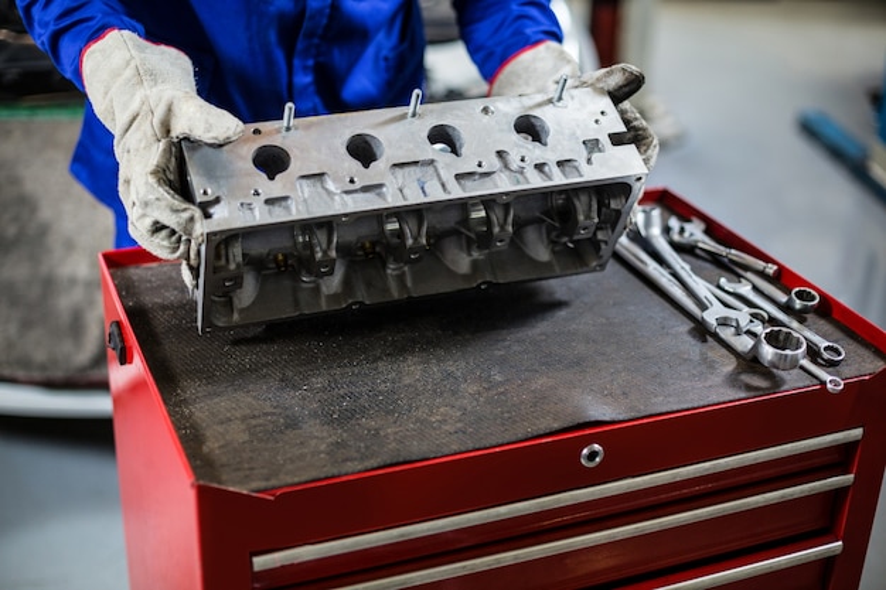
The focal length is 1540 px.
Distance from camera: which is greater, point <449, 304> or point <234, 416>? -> Point <449, 304> is further away.
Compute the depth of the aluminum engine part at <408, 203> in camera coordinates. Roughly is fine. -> Looks like 147 centimetres.
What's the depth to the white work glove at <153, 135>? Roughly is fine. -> Roughly 148 centimetres from the viewpoint.
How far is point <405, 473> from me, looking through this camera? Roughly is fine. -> The camera is 137 centimetres from point <405, 473>.
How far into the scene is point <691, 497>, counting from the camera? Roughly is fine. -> Estimated at 153 centimetres.
